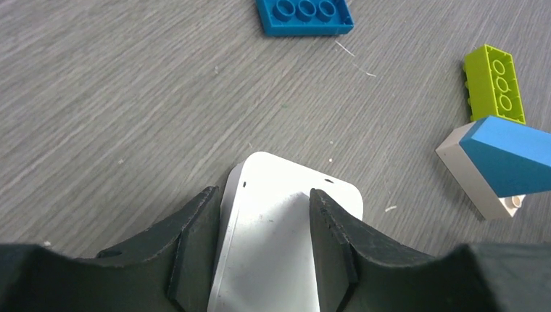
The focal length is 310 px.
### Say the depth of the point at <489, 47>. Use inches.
10.3 inches.

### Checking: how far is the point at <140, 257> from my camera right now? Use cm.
6.6 centimetres.

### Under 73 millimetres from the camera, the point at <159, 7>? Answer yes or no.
No.

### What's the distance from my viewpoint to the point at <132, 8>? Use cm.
16.7 centimetres.

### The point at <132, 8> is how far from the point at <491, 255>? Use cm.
19.0 centimetres.

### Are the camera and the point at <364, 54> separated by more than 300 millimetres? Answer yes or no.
No.

